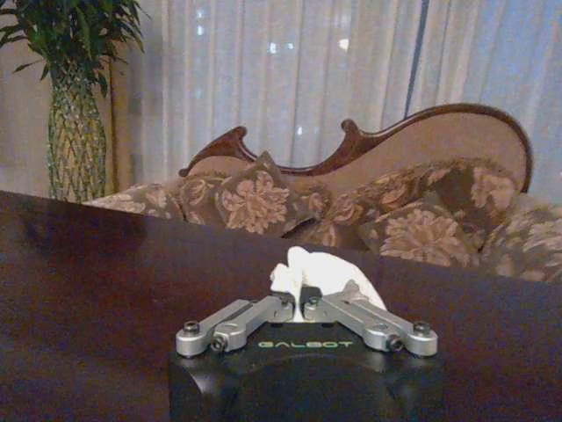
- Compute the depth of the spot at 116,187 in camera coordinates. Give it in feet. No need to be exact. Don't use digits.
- Nine feet
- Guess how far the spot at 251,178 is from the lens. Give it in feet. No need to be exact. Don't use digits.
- Five feet
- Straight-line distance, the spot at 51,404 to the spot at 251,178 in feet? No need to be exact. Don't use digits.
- Four feet
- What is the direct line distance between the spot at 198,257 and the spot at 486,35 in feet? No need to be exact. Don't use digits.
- Seven feet
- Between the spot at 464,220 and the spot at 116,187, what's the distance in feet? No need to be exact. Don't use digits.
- Eight feet
